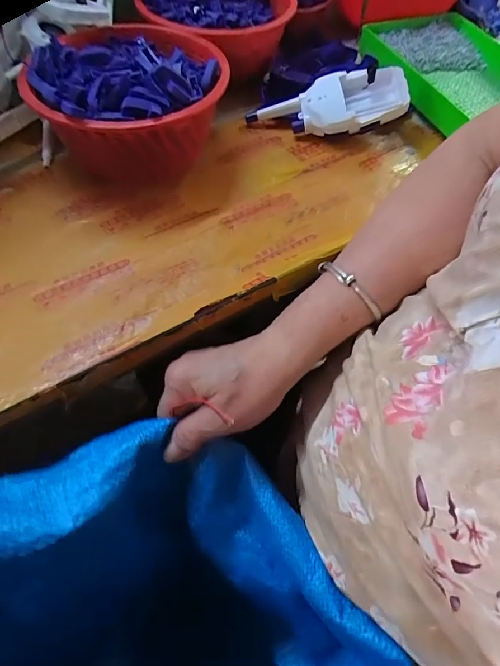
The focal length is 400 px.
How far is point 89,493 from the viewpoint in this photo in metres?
0.265

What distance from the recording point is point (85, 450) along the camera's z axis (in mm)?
289

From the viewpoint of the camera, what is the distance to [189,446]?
0.291 meters

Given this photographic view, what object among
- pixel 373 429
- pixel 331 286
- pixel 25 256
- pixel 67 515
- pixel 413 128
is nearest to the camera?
pixel 373 429

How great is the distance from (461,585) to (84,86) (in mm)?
414

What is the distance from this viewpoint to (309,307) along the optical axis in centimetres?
29.6

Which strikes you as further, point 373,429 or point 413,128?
point 413,128

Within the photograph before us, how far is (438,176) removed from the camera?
301mm

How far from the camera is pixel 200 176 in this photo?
0.397 metres

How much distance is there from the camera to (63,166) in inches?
15.76

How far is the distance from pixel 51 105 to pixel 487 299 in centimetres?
34.2

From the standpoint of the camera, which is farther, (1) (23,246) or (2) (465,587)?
(1) (23,246)

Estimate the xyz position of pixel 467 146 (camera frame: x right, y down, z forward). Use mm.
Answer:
(159, -136, 294)

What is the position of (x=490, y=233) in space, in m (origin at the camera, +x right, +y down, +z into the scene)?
(0.115, -0.047, 0.192)

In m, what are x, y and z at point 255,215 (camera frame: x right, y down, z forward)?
(0.005, -0.112, 0.383)

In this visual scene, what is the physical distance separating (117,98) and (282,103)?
0.192 metres

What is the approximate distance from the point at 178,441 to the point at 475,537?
197 mm

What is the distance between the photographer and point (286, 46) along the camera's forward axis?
1.581 feet

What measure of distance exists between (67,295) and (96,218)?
0.089 metres

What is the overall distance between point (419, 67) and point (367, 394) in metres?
0.477

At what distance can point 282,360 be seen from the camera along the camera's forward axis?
278 millimetres

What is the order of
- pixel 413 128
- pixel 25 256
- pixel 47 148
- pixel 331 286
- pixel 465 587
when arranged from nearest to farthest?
1. pixel 465 587
2. pixel 331 286
3. pixel 25 256
4. pixel 47 148
5. pixel 413 128

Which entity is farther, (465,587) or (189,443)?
(189,443)
